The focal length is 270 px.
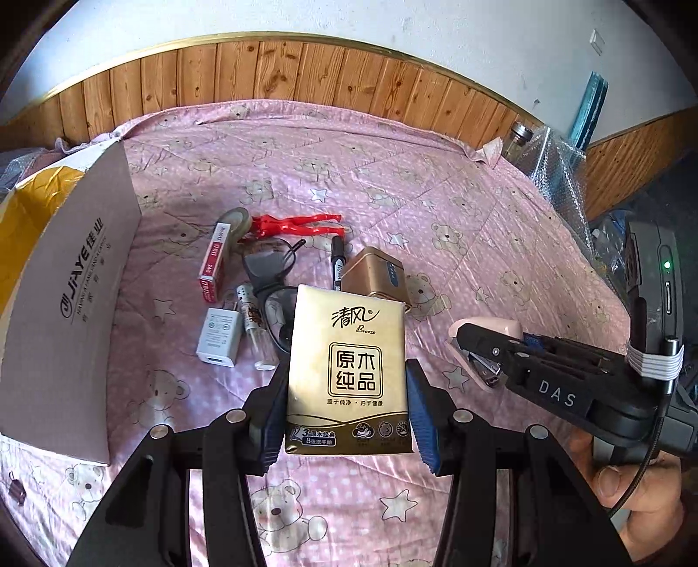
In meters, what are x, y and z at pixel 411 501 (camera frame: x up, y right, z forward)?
(-0.162, 0.049, 0.161)

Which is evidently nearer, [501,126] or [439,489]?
[439,489]

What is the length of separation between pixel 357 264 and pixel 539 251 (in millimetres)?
431

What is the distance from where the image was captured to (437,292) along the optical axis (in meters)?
0.301

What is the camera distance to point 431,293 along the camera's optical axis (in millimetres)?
298

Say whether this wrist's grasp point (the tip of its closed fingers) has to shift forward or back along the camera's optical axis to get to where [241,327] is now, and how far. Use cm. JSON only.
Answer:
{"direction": "forward", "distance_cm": 8.4}

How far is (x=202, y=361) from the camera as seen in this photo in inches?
7.71

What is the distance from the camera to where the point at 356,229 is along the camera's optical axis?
1.100 ft

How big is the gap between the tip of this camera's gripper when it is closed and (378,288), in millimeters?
94

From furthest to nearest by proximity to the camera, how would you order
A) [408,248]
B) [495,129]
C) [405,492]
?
[495,129] > [408,248] > [405,492]

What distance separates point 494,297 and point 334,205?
25.1 cm

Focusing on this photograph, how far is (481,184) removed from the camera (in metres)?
0.551

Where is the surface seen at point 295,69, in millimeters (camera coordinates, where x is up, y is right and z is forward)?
(492, -116, 419)

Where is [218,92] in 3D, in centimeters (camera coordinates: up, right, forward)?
(45.0, -28.7, 41.2)

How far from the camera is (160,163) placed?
341 millimetres

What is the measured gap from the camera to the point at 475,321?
0.187 metres

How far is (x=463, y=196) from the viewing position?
47.6 centimetres

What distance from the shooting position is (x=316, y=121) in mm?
512

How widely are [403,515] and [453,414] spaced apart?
0.151 metres

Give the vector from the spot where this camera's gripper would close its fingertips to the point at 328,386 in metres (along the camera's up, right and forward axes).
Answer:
(-0.001, -0.008, -0.030)

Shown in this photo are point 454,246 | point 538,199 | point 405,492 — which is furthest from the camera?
point 538,199

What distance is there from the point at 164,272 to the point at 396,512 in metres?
0.312

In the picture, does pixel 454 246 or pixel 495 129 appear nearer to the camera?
pixel 454 246

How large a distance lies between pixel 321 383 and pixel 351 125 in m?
0.610

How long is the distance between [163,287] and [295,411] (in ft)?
0.718

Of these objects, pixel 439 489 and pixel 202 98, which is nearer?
pixel 439 489

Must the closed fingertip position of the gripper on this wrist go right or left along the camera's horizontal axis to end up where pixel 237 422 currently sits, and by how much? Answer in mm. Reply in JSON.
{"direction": "left", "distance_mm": 35}
